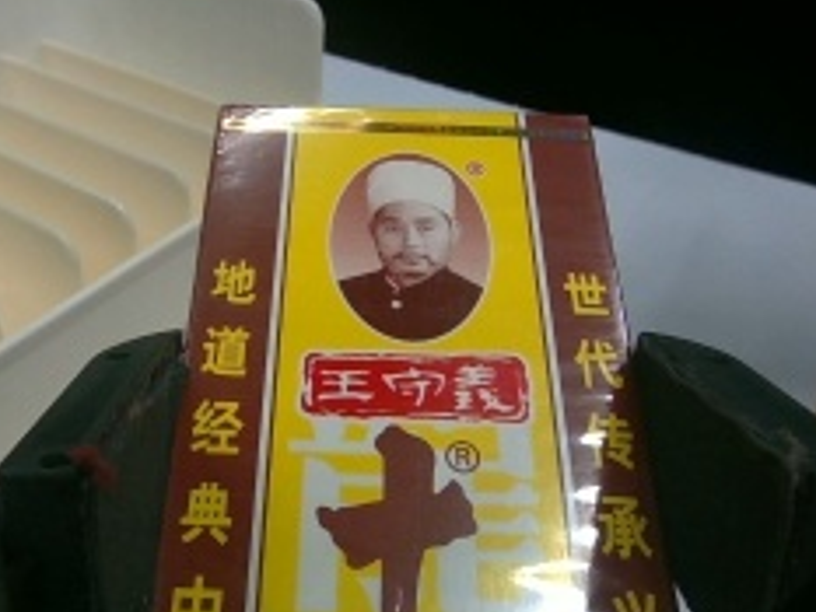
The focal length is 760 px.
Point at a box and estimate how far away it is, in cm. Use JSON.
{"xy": [415, 599], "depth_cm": 7.5}
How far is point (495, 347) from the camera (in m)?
0.091
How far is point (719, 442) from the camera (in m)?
0.073
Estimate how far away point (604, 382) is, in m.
0.088
